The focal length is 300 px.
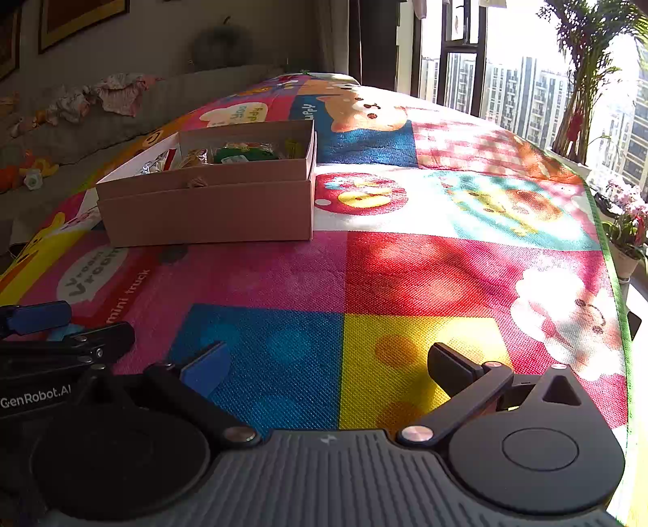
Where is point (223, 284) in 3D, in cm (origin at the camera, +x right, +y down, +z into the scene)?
(-7.3, 0.7, 20.2)

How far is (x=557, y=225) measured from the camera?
0.280m

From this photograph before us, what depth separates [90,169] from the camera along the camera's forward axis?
2.786ft

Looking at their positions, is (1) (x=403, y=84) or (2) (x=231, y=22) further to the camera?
(1) (x=403, y=84)

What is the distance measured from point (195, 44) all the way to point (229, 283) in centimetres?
159.0

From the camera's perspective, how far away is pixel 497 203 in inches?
12.69

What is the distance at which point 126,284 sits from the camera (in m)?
0.200

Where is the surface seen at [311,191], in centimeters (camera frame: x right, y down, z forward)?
(-1.3, -6.3, 22.5)

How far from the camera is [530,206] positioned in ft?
1.037

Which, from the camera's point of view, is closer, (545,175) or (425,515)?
(425,515)

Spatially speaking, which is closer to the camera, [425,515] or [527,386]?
[425,515]

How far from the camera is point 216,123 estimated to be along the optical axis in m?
0.446

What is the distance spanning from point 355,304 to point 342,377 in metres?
0.054

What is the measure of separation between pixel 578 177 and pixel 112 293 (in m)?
0.663

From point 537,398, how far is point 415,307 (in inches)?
4.89

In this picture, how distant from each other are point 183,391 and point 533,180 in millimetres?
515

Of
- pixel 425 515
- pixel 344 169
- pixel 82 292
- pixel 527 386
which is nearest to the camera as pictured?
pixel 425 515

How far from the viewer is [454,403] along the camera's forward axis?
68 mm

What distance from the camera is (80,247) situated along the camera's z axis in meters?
0.242

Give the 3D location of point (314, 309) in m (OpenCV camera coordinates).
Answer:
(-0.008, 0.021, 0.184)

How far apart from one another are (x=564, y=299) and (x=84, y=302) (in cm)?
38.1

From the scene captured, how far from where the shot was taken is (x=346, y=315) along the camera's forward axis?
181 mm

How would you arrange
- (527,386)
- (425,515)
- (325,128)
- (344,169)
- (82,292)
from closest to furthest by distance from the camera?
1. (425,515)
2. (527,386)
3. (82,292)
4. (344,169)
5. (325,128)
